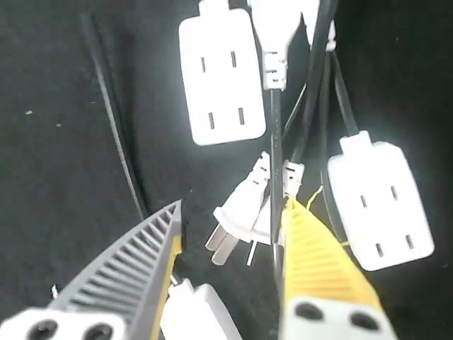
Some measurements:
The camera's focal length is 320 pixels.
<question>Sweeping your gaze from the left side of the picture, which of the white plastic block seen at (375,190) or the plug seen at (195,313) would you notice earlier?</question>
<answer>the plug</answer>
<question>Poking the plug so it drifts toward the white plastic block seen at (375,190): right or left side, as the camera sees it?</question>
<answer>left</answer>
